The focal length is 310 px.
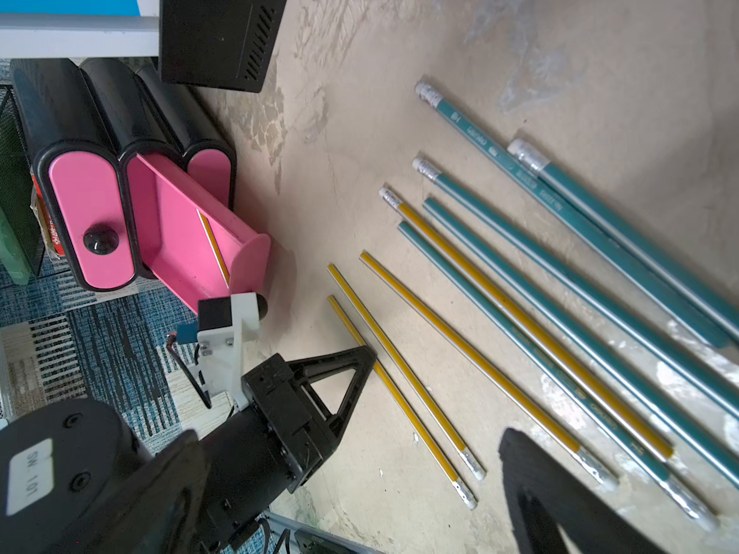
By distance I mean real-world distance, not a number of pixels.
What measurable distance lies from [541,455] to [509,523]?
6.95 inches

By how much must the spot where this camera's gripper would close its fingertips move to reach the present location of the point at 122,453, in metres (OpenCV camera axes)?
(-0.089, 0.012, 0.018)

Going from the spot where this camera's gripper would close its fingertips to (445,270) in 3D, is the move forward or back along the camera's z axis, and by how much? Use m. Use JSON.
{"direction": "forward", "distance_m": 0.099}

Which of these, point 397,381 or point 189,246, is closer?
point 397,381

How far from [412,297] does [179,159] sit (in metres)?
0.301

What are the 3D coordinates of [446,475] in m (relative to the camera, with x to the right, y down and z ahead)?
(0.059, 0.142, 0.244)

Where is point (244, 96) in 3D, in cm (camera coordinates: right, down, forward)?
(-13.8, -18.5, 33.3)

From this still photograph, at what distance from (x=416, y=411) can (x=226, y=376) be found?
0.506 feet

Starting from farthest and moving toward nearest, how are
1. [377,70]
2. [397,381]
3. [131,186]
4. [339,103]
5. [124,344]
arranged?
[124,344] → [131,186] → [397,381] → [339,103] → [377,70]

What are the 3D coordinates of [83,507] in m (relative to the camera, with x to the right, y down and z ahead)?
(-0.097, 0.073, 0.101)

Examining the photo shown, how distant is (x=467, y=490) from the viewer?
233 millimetres

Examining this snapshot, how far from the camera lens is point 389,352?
0.827ft

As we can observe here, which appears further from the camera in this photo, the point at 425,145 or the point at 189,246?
the point at 189,246

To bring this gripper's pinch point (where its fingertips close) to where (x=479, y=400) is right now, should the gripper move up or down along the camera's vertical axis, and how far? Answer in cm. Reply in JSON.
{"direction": "down", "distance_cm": 2.5}

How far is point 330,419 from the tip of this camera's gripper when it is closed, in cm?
12.4

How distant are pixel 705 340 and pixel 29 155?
1.592 feet

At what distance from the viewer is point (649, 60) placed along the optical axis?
118 mm

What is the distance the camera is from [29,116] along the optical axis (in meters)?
0.288

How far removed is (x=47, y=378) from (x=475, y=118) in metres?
0.907

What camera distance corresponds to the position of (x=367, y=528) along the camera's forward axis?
36.2 cm

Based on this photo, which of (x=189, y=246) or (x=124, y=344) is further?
(x=124, y=344)

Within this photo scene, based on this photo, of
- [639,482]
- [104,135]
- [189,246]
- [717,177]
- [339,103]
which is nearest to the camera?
[717,177]

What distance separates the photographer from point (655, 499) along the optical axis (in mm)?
151

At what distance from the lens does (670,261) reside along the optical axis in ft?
0.408

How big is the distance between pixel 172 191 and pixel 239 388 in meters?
0.260

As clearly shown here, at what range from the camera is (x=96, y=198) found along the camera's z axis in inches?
12.11

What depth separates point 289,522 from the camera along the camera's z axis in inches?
23.11
